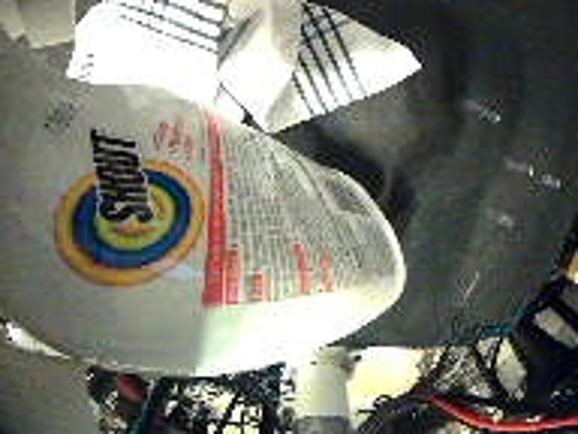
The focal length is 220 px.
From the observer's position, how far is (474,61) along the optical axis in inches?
5.49

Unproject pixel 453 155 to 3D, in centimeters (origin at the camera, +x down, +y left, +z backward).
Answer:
(-5.4, -16.0, -18.1)

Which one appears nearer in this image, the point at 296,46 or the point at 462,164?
the point at 296,46

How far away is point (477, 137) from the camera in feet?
0.554

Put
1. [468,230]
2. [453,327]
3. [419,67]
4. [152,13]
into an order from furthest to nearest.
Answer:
[453,327] → [468,230] → [419,67] → [152,13]

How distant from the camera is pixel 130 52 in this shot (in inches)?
5.82

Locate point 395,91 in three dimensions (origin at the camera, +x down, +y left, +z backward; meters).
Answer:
(-0.110, -0.096, -0.168)

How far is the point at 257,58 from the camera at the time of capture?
134 millimetres

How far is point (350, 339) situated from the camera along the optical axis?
0.948 feet

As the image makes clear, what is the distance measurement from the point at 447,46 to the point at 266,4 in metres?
0.173

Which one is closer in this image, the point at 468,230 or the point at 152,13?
the point at 152,13

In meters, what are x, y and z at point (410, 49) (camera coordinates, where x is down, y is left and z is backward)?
(-0.148, -0.110, -0.149)

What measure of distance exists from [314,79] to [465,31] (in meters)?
0.167

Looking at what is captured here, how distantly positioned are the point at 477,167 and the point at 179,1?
0.998 ft

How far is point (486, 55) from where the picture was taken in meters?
0.133

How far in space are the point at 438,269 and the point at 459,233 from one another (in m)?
0.050

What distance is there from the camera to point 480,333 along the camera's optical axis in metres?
0.272

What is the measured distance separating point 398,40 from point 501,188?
0.196 meters

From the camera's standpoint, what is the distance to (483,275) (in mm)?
229

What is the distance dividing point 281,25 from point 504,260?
0.358m

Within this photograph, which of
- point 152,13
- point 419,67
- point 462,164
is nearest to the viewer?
point 152,13

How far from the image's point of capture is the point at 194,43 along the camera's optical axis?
130mm

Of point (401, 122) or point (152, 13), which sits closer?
point (152, 13)
